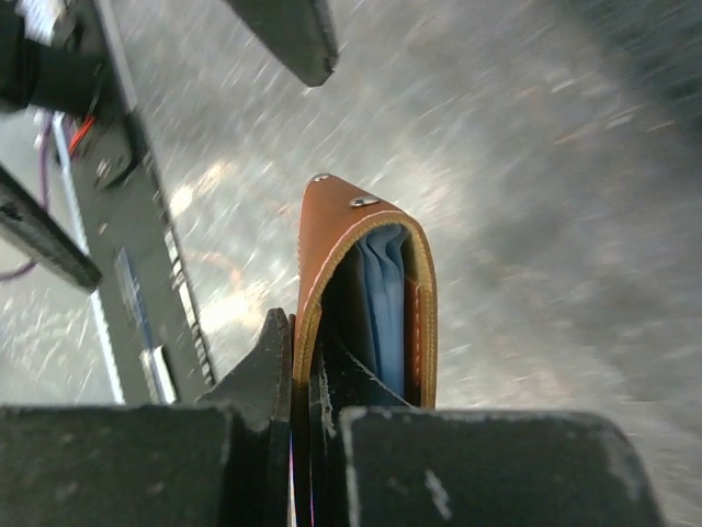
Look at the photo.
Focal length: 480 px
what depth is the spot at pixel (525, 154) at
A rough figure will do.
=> Roughly 25 centimeters.
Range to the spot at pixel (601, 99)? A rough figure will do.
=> Roughly 23 centimeters.
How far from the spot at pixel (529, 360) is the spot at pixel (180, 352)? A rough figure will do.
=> Roughly 26 centimeters.
